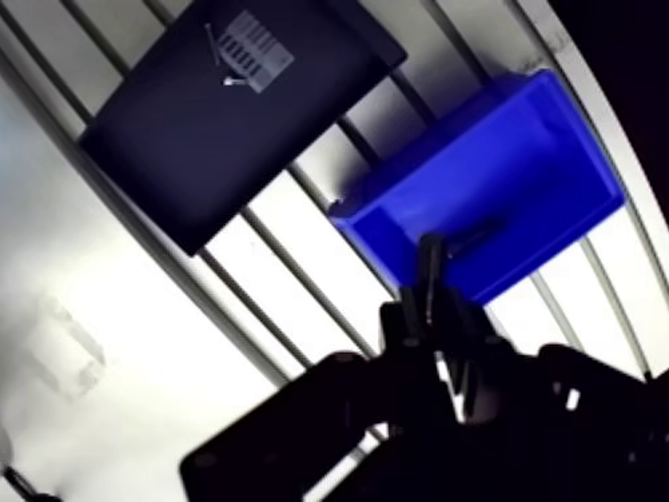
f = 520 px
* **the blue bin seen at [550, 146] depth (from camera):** 35 cm
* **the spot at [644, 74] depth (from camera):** 113 cm
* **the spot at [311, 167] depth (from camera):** 37 cm
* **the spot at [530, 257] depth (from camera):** 32 cm
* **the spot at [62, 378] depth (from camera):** 44 cm
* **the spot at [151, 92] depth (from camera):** 34 cm
